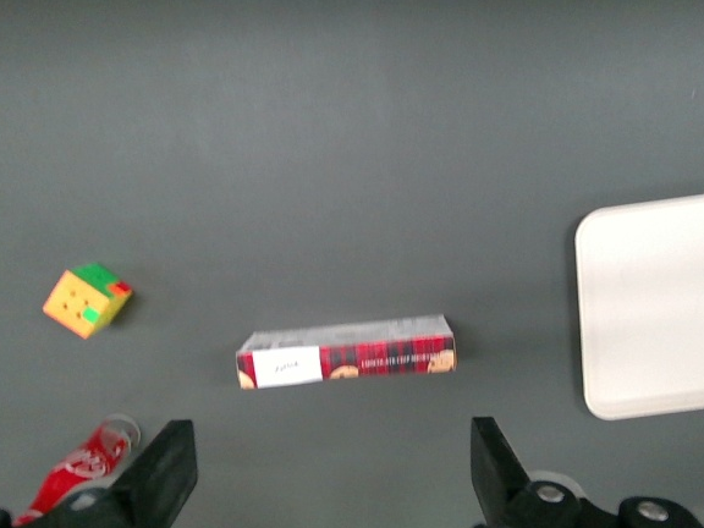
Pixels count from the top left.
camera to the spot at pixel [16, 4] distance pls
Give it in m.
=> 0.545m
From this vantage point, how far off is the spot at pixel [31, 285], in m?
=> 0.599m
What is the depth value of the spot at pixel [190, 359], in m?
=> 0.607m
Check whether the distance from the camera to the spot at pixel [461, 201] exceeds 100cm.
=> no
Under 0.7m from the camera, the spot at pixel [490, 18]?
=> yes
